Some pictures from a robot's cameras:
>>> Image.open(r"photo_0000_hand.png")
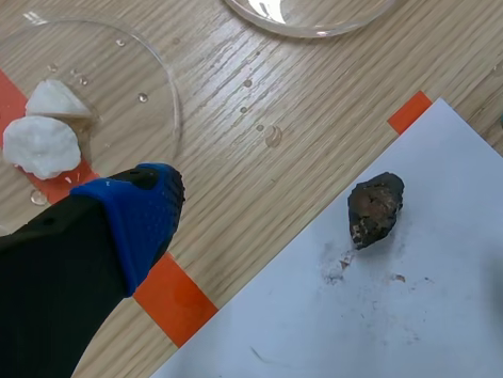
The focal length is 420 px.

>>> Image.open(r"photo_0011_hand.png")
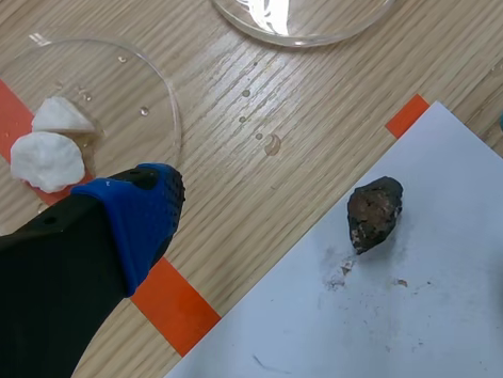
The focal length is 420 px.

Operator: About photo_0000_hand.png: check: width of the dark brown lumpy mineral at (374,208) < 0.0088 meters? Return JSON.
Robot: {"value": false}
